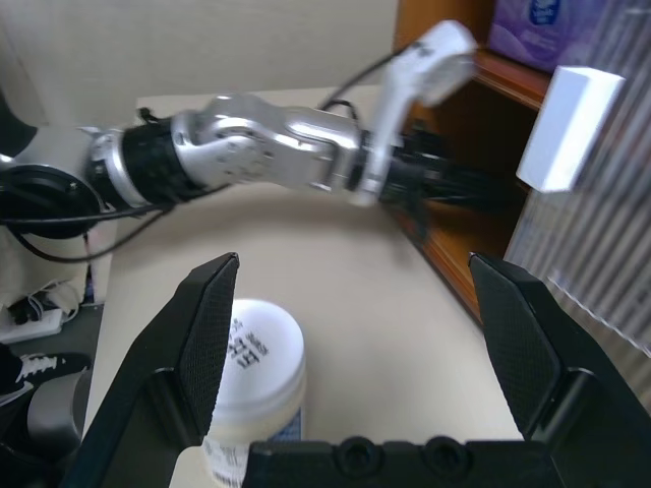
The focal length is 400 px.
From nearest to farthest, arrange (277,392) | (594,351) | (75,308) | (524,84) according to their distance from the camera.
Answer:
(594,351) → (277,392) → (524,84) → (75,308)

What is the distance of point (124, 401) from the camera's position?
0.063 m

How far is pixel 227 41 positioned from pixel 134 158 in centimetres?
71.9

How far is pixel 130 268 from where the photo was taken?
36.1 centimetres

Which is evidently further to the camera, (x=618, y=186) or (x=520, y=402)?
(x=618, y=186)

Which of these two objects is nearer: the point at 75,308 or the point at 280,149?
the point at 280,149

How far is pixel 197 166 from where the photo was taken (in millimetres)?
274

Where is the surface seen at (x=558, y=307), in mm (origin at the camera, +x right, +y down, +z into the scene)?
(48, 13, 79)

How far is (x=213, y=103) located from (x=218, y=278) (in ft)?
0.701

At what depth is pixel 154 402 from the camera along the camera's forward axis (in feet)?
0.224

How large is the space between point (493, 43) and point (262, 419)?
0.311 m

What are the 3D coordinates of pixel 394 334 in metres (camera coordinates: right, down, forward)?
(0.059, 0.074, 0.318)

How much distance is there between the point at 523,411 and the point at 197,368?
6.5cm

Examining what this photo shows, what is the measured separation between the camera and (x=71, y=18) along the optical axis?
79.4 centimetres

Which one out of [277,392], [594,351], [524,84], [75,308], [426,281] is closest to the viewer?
[594,351]

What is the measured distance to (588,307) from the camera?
226 millimetres

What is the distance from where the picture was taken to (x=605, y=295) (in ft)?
0.697

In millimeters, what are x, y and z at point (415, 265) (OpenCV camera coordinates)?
(90, 23, 375)

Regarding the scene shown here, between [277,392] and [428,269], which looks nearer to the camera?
[277,392]

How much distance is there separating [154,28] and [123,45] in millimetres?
73

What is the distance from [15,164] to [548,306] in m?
0.307

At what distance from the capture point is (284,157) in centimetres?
27.4

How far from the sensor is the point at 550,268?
0.807 ft
